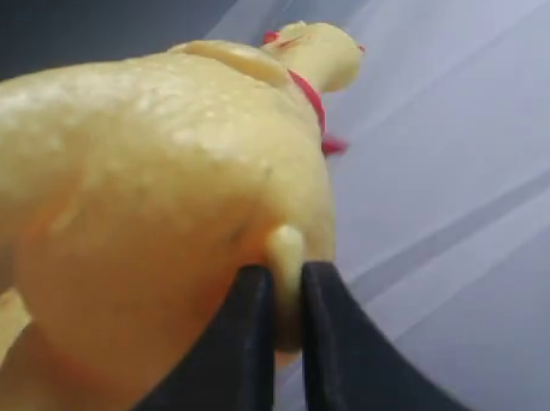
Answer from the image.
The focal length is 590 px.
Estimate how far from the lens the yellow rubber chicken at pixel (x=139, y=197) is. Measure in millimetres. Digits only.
119
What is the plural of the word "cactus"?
Cacti or cactuses
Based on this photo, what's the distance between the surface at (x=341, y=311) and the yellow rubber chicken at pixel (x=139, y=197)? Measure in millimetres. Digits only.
47
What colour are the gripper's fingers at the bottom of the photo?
The gripper's fingers are black.
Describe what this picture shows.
A close-up from a gripper's camera shows a pale yellow rubber toy with red details held between two dark fingers, in front of a plain greyish surface.
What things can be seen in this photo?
A yellow rubber toy, two gripper fingers and a plain grey surface are in view.
